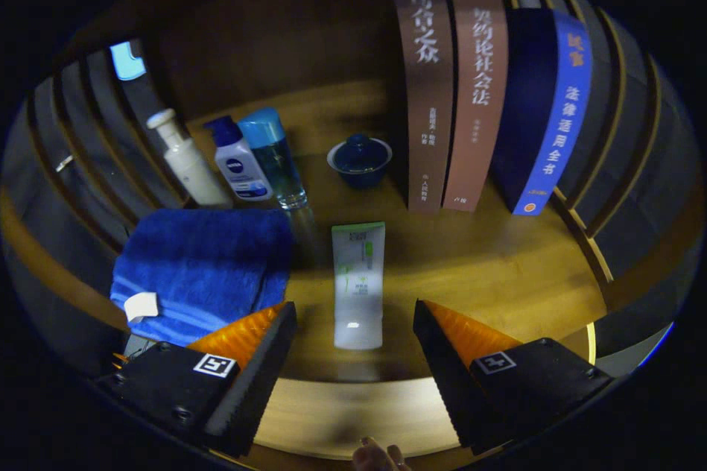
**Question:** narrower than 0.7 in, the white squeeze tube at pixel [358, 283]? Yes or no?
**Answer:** no

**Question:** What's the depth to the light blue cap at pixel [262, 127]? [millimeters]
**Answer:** The camera is 200 mm from the light blue cap at pixel [262, 127].

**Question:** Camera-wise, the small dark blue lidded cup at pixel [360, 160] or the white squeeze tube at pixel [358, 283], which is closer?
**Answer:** The white squeeze tube is in front.

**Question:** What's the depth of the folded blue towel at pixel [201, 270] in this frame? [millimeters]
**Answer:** I'd estimate 167 mm.

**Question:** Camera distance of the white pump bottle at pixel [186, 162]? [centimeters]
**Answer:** Around 22.7 cm.

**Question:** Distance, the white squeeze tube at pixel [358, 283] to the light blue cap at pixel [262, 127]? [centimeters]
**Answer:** Around 18.3 cm, point to point.

